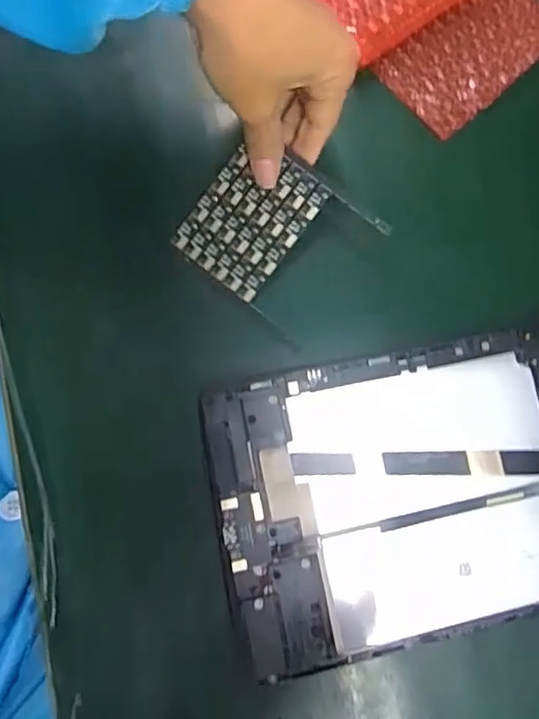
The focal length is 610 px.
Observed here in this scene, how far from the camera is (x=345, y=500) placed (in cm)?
31.9

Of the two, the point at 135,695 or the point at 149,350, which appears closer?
the point at 135,695

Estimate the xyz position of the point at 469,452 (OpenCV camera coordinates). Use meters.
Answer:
(0.110, 0.050, 0.325)

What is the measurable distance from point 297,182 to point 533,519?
0.742 feet

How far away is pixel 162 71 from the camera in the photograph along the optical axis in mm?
382

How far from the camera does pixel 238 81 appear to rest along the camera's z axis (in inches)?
11.20

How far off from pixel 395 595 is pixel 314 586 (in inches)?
1.64

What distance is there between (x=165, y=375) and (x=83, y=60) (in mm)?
200

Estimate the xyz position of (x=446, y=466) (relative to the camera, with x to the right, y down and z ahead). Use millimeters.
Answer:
(96, 57, 324)

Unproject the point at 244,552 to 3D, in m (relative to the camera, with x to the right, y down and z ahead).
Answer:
(-0.011, 0.098, 0.317)

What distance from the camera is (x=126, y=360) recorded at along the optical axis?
1.309 ft

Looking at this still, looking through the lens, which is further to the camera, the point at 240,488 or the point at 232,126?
the point at 232,126

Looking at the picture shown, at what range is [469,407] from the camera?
326mm

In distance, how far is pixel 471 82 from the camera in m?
0.37

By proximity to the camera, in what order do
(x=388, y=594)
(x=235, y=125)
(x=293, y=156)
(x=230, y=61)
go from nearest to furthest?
(x=230, y=61)
(x=388, y=594)
(x=293, y=156)
(x=235, y=125)

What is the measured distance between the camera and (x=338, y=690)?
33.7cm

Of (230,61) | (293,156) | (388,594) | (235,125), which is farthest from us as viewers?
(235,125)

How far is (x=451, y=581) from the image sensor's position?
12.42 inches

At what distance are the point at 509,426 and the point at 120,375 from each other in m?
0.24

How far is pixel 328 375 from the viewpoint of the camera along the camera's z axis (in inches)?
12.97

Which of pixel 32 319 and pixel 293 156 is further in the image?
pixel 32 319

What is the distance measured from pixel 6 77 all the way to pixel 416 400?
30.6 centimetres

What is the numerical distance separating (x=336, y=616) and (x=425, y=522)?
6.5 cm
